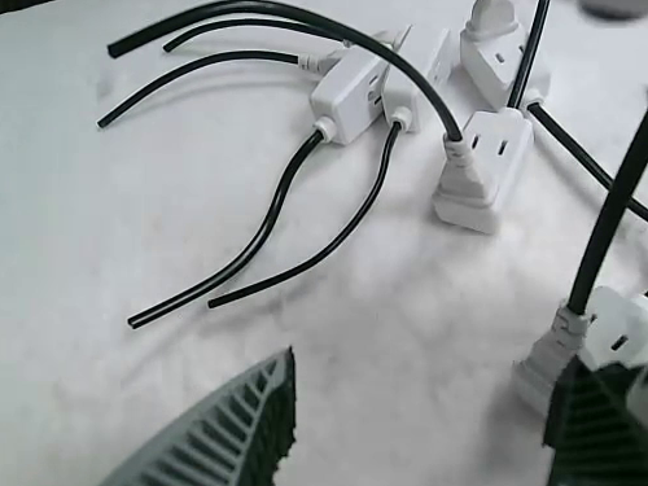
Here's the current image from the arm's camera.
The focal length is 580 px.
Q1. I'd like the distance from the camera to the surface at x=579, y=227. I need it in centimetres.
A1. approx. 24.1 cm

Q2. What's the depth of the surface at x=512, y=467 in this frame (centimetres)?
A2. approx. 19.5 cm

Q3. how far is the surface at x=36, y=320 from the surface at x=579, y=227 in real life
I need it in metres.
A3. approx. 0.243 m

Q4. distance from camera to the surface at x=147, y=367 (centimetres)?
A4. approx. 24.6 cm

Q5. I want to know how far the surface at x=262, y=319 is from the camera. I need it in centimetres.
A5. approx. 24.7 cm

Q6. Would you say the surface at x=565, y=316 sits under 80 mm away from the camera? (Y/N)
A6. N

